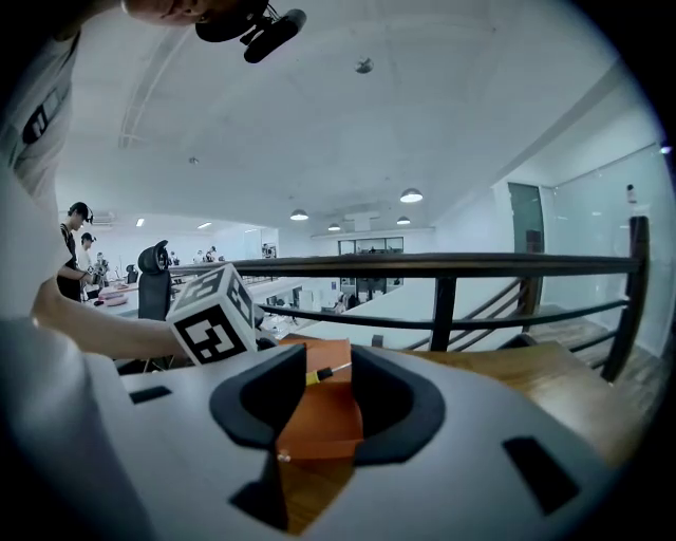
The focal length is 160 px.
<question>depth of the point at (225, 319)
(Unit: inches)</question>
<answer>Roughly 5.3 inches.</answer>
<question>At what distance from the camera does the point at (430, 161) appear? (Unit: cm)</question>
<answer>Roughly 299.4 centimeters.</answer>
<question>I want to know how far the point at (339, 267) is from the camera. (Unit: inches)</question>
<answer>Roughly 20.0 inches.</answer>
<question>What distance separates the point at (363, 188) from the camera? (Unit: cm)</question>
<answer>Roughly 441.6 centimeters.</answer>
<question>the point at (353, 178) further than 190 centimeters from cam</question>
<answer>Yes.</answer>
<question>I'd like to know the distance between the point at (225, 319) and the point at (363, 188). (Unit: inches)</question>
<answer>Roughly 199.6 inches.</answer>
